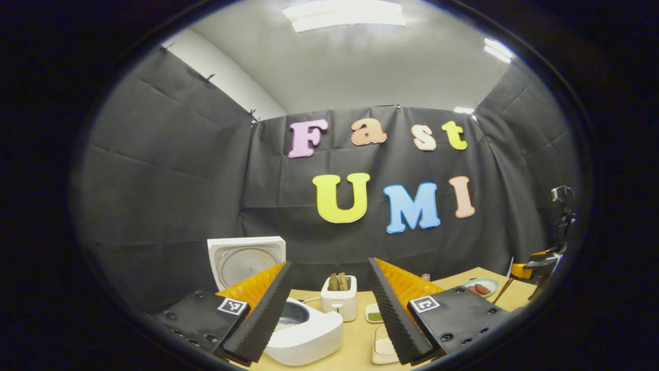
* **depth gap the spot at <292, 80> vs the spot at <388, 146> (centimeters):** 120.1
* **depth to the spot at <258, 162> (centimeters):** 119.0
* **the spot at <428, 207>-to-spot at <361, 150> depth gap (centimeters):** 19.5
